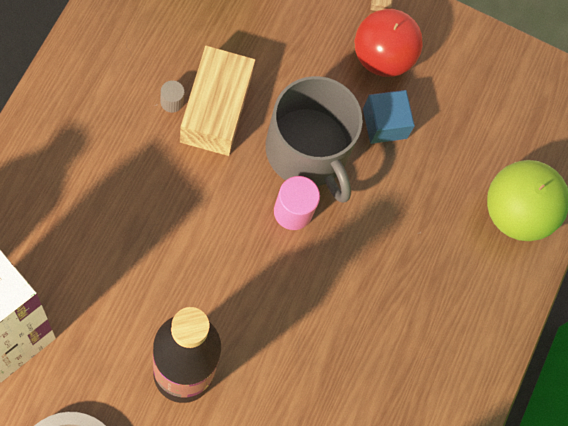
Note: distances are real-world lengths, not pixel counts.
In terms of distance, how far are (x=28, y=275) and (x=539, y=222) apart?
0.520m

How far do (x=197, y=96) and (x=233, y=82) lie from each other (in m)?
0.042

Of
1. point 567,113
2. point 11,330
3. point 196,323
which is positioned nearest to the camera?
point 196,323

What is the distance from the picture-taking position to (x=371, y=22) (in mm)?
1217

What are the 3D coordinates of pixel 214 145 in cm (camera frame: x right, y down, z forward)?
(-7.2, -7.1, 119.8)

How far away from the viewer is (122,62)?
1237mm

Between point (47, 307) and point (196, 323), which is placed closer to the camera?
point (196, 323)

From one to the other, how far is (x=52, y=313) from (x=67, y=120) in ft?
0.682

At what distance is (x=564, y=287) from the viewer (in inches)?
85.18

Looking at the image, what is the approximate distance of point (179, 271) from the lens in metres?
1.174

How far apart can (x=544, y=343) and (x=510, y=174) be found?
1.023 metres

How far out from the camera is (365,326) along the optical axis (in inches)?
46.37

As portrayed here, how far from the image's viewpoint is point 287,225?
3.898 feet

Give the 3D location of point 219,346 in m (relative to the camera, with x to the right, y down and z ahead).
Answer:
(-0.057, 0.117, 1.012)

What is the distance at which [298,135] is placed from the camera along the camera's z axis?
122.9 centimetres

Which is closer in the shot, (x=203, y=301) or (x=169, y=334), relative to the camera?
(x=169, y=334)

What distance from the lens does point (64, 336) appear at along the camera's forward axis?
3.746 ft
